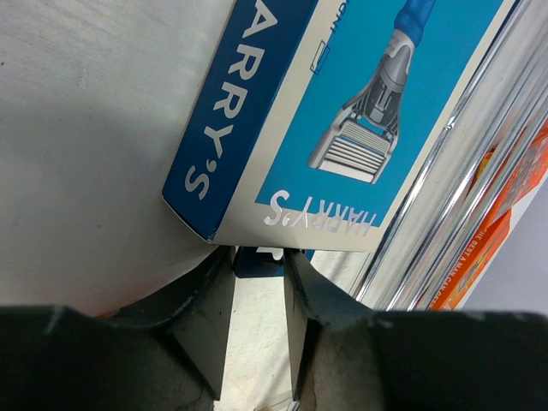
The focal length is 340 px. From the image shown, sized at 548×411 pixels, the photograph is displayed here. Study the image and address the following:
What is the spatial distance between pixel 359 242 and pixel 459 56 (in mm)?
96

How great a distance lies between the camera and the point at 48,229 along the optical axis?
4.05 inches

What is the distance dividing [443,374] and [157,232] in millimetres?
117

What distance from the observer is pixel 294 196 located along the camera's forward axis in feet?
0.398

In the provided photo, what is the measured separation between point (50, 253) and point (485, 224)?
41.2 cm

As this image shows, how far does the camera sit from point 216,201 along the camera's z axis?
0.105m

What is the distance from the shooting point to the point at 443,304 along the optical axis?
1.425 feet

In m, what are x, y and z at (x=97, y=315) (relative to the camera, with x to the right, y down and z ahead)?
(-0.068, 0.041, 0.129)

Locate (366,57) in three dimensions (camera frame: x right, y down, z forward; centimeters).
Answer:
(3.1, -5.0, 11.1)

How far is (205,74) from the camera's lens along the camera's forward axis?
112mm

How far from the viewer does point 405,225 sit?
291 millimetres

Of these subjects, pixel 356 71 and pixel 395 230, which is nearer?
pixel 356 71

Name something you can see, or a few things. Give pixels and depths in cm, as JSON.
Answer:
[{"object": "box", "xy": [342, 112], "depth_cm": 11.7}]

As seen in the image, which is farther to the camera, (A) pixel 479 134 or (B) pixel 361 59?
(A) pixel 479 134

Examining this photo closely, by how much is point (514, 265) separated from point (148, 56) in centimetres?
84.3

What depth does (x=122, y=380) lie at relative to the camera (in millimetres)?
44

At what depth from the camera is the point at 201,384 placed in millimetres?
77

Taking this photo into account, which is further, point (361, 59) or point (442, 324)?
point (361, 59)
